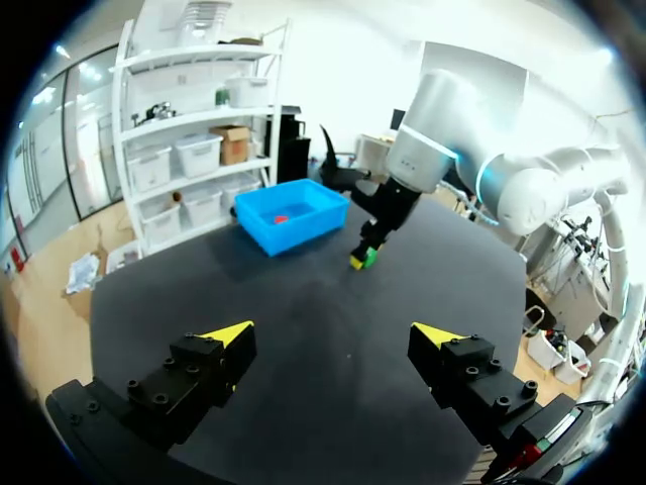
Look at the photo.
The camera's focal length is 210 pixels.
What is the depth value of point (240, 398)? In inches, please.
The depth is 7.9 in.
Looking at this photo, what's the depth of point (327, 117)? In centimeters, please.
Estimated at 218.6 cm.
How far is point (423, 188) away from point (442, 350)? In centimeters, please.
It's about 26.7 cm.
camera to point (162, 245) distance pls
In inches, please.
Depth: 45.9 in.
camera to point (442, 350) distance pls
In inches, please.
2.9 in, roughly.
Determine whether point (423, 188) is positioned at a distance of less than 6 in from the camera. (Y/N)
N
